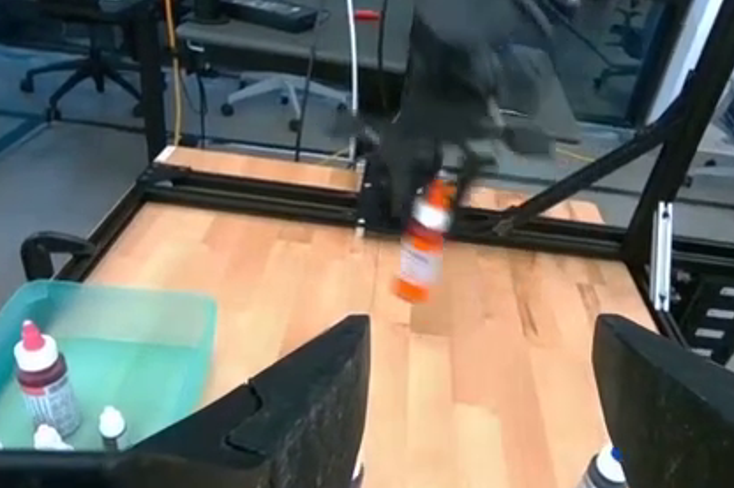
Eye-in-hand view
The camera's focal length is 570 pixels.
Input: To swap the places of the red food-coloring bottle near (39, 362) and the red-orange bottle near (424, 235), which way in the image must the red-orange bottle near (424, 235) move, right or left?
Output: left
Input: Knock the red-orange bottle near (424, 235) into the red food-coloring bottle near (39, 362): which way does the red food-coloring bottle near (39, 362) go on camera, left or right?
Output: left
